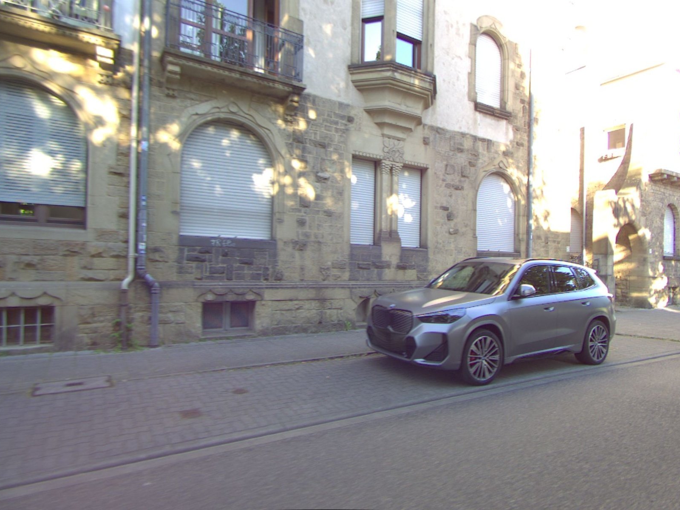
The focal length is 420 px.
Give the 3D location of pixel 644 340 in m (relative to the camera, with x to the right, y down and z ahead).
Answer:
(6.40, 1.72, 8.95)

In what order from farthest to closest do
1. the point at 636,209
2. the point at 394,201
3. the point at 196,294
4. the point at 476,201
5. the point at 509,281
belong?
1. the point at 636,209
2. the point at 476,201
3. the point at 394,201
4. the point at 196,294
5. the point at 509,281

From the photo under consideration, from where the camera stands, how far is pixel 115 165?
667 centimetres

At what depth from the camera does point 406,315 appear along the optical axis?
542cm

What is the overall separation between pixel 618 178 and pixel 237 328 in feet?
53.4

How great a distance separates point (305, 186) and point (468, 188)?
476 cm

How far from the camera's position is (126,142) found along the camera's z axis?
6.69 m

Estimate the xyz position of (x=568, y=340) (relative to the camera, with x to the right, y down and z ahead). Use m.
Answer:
(3.51, 1.27, 6.53)

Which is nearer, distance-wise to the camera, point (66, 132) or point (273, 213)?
point (66, 132)

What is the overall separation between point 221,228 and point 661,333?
10087mm

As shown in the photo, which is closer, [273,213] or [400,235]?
[273,213]

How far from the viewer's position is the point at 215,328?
764 cm

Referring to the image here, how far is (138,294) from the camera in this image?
6.78 metres

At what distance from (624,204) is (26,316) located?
17.7 m

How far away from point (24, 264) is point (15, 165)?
56.7 inches

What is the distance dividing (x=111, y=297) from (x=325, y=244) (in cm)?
407

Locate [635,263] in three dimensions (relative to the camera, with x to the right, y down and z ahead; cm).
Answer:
(1112, 32, 1607)

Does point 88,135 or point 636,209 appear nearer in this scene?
point 88,135

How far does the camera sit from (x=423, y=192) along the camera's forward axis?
404 inches

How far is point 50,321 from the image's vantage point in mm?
6180

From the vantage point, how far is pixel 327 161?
8.72 metres

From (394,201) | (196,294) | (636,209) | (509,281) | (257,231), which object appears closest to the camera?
(509,281)

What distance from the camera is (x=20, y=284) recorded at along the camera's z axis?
595cm
